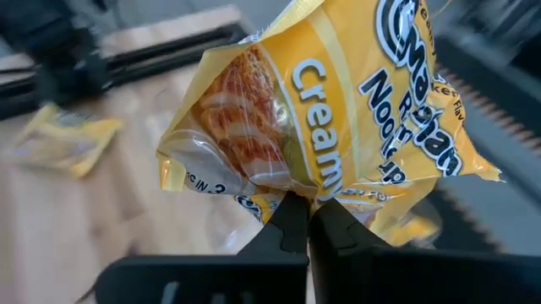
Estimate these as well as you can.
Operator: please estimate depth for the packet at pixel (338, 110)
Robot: 8.5 cm
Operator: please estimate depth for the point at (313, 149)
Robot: 8.7 cm
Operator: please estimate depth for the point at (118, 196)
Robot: 43.6 cm
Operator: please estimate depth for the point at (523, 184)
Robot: 137.2 cm
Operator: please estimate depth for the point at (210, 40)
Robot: 64.9 cm
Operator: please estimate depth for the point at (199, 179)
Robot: 10.6 cm
